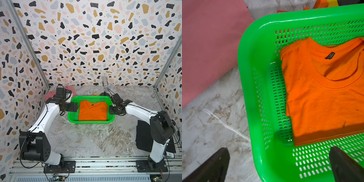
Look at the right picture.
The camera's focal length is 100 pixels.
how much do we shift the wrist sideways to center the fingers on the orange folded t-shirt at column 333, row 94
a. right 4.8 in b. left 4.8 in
a
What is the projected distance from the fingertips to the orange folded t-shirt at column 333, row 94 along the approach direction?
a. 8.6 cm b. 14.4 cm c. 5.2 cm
b
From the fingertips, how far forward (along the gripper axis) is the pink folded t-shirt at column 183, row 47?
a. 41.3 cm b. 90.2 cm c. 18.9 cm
c
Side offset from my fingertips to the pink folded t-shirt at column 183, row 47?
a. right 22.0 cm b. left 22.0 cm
b
